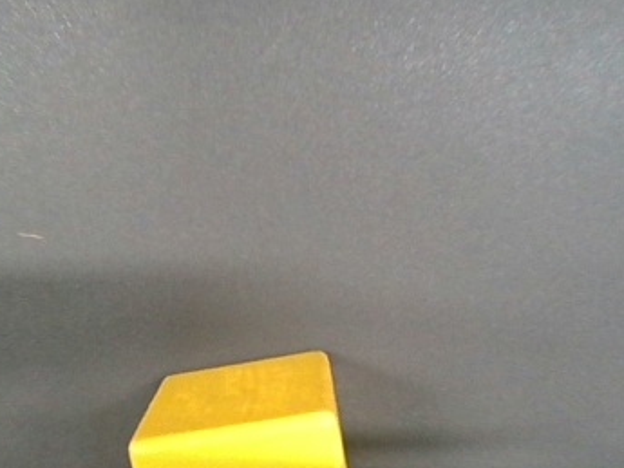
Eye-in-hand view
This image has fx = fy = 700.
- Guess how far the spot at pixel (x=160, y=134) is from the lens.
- 19.7 centimetres.
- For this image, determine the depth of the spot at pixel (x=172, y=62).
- 19.6 centimetres.
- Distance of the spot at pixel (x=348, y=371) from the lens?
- 20.7 centimetres.
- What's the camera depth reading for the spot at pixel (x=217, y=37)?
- 19.6 centimetres.
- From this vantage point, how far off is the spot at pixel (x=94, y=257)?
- 20.0 centimetres.
